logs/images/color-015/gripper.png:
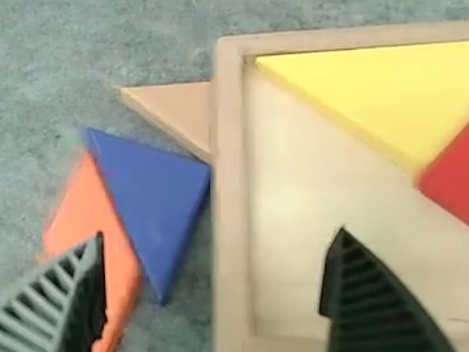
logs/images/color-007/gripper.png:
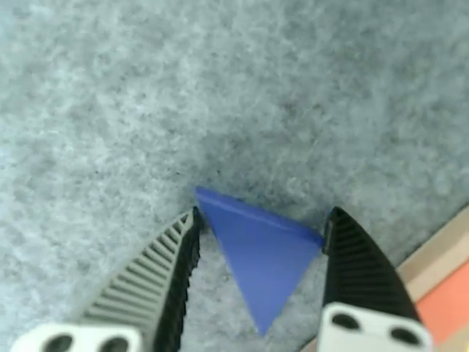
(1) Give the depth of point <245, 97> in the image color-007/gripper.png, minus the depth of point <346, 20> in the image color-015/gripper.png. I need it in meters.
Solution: -0.130
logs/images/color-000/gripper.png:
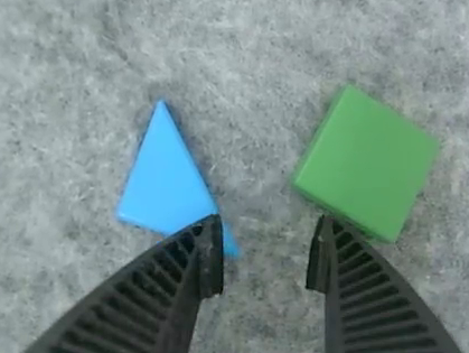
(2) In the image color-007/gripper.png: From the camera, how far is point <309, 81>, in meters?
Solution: 0.095
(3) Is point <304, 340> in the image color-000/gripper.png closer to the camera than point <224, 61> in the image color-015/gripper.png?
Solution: yes
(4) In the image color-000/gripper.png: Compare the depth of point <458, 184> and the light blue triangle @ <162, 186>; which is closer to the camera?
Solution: light blue triangle @ <162, 186>
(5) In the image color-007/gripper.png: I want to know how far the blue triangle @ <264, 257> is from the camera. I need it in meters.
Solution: 0.113
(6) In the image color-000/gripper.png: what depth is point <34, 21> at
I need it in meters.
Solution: 0.142
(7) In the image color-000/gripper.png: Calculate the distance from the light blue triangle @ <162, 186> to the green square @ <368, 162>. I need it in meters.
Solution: 0.061
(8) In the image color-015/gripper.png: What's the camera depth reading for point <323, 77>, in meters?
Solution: 0.208
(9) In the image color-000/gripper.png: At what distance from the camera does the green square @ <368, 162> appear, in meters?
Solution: 0.148
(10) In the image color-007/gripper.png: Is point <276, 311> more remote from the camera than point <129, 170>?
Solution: yes
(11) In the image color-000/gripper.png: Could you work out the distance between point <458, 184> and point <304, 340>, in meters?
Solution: 0.072
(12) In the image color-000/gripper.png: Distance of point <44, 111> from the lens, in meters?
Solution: 0.141
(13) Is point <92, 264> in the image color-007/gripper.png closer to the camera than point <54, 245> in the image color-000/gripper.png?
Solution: yes
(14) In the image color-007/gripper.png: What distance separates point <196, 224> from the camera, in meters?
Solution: 0.107
